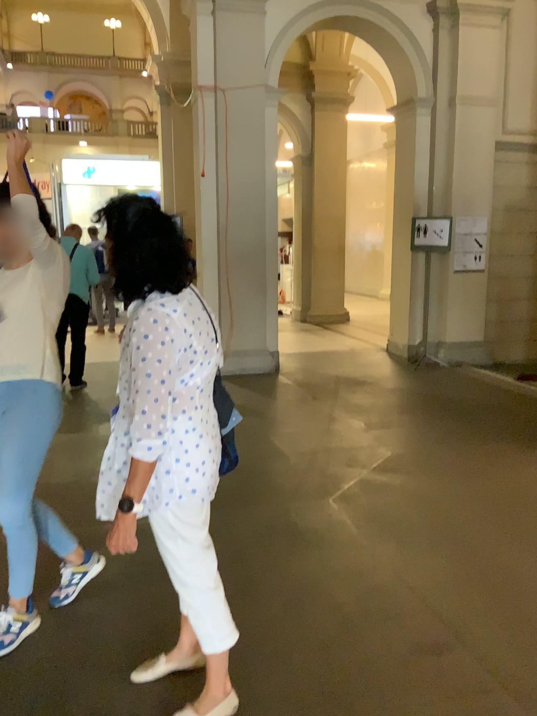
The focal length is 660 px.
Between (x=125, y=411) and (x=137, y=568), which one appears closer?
(x=125, y=411)

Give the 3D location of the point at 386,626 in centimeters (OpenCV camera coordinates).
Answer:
(46, 105, 255)

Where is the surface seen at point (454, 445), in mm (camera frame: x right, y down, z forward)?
(1363, 642, 4790)

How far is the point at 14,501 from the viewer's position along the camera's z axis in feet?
8.14

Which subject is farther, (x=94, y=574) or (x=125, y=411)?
(x=94, y=574)

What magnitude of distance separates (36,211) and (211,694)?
169cm

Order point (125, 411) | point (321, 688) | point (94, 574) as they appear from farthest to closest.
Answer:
point (94, 574)
point (321, 688)
point (125, 411)

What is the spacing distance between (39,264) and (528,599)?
236 cm

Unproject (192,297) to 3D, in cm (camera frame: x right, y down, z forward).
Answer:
(-22, -17, 190)

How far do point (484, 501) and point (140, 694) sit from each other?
235 cm

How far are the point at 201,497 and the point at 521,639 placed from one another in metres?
1.42

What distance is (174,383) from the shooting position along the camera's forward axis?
1817mm

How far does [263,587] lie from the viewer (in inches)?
114

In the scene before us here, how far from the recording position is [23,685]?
88.6 inches

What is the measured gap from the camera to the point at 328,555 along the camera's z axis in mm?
3154

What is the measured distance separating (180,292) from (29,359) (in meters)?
0.83

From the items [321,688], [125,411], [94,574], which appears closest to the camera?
[125,411]

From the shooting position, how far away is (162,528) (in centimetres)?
193

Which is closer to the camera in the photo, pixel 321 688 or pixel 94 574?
pixel 321 688

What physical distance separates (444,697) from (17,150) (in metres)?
2.32

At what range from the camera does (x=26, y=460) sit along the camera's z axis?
2.41 meters

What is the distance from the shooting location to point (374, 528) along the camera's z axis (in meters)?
3.45

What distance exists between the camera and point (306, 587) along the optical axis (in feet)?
9.42
